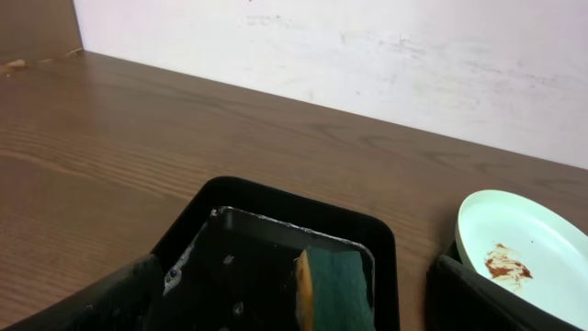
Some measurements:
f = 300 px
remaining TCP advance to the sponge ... 78 mm
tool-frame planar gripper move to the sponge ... 28 mm right, 117 mm down
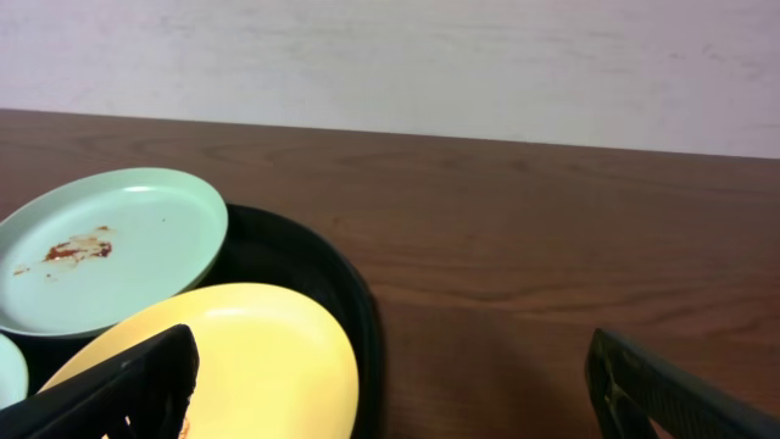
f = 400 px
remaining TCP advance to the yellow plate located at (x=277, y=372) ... 124 mm
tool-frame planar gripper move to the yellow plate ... 74 mm left, 132 mm down
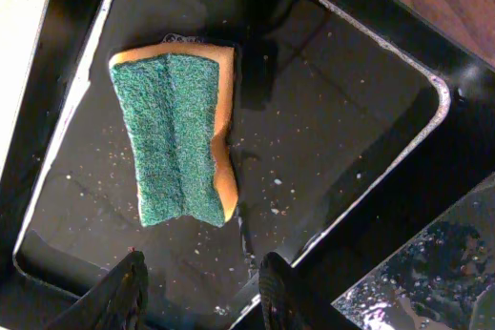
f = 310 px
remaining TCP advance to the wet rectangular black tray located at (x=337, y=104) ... 88 mm
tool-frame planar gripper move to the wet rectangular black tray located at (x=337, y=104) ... 71 mm right, 27 mm up
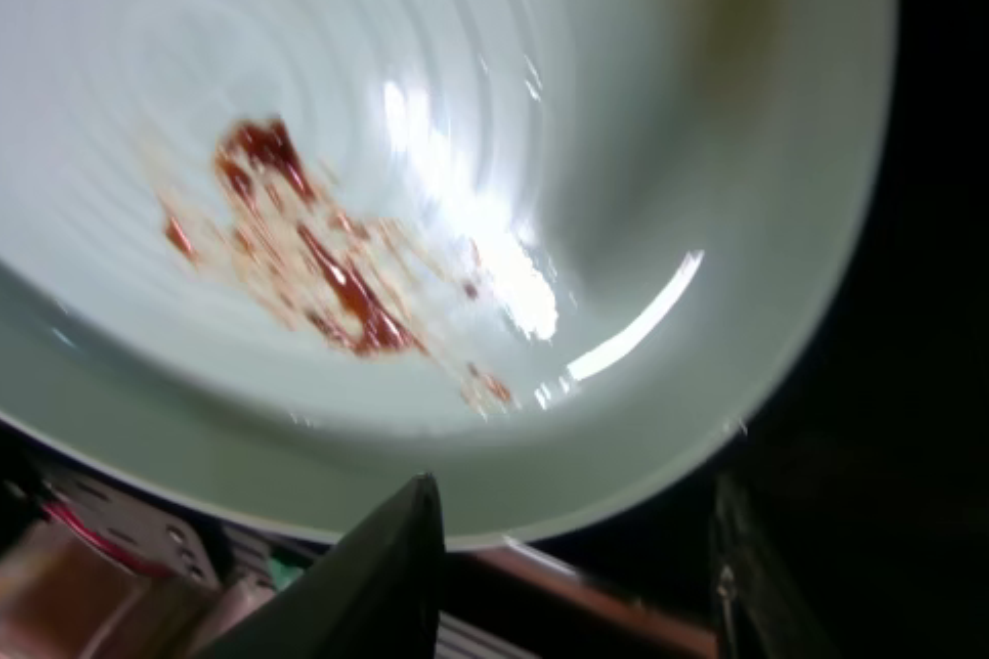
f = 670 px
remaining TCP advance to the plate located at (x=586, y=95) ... 21 mm
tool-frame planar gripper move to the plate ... 2 mm right, 57 mm up
